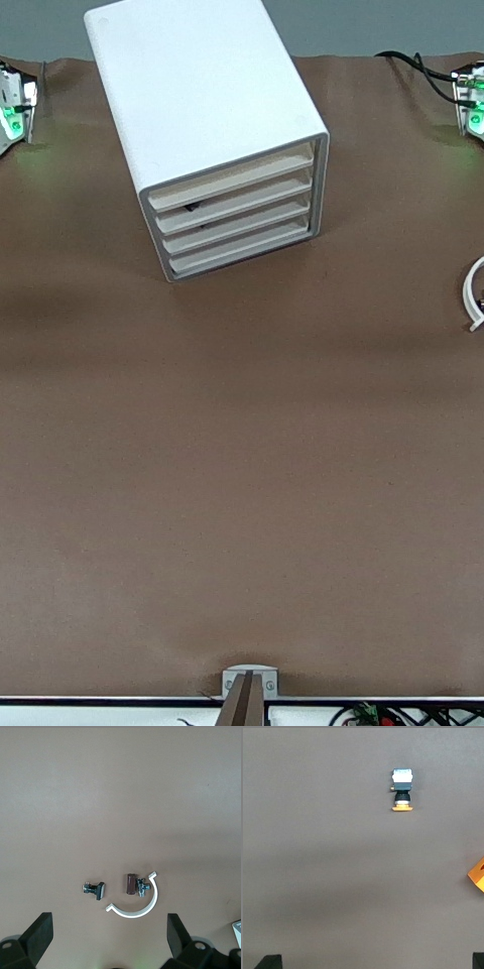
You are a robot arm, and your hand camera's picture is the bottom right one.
Let me check the distance from pixel (438,848) to the yellow-capped button at (401,790). (Unit: mm) 138
The yellow-capped button at (401,790) closer than 780 millimetres to the lens? Return a boolean. True
What is the direct line distance between pixel (365,900) and the brown table at (255,766), in mm? 338
What's the distance to the brown table at (255,766) from the camera position, in mm? 638
If I'm looking through this camera, how far away is pixel (410,825), in mm? 625
What's the depth of pixel (476,809) in this frame, in mm? 604
How far do you reckon pixel (468,761) is from pixel (256,926), in mm? 543
